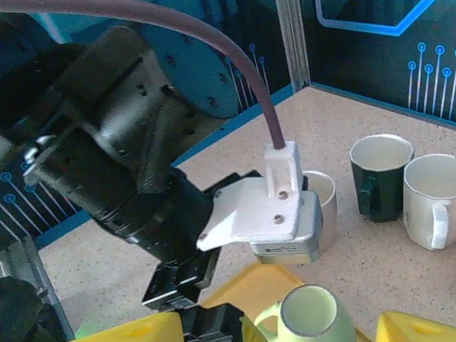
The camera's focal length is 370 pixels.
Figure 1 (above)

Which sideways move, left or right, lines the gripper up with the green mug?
right
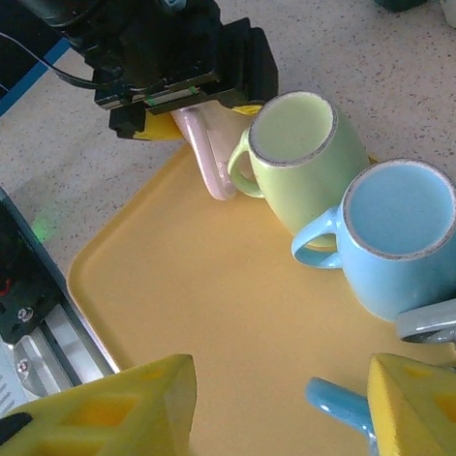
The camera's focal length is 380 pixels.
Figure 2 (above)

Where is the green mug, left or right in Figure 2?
right
